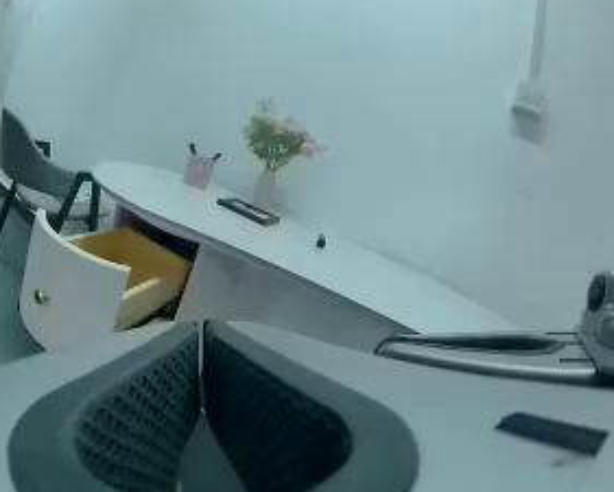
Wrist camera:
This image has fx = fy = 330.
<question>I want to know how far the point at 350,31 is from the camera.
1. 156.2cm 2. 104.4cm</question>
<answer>2. 104.4cm</answer>
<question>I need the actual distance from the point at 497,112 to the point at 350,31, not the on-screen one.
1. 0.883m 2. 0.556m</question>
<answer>2. 0.556m</answer>
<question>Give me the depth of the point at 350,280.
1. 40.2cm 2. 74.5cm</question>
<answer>2. 74.5cm</answer>
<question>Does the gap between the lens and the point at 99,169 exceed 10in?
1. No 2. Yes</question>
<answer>2. Yes</answer>
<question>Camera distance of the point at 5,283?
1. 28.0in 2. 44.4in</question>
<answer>2. 44.4in</answer>
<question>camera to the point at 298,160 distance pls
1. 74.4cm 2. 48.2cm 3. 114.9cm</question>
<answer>3. 114.9cm</answer>
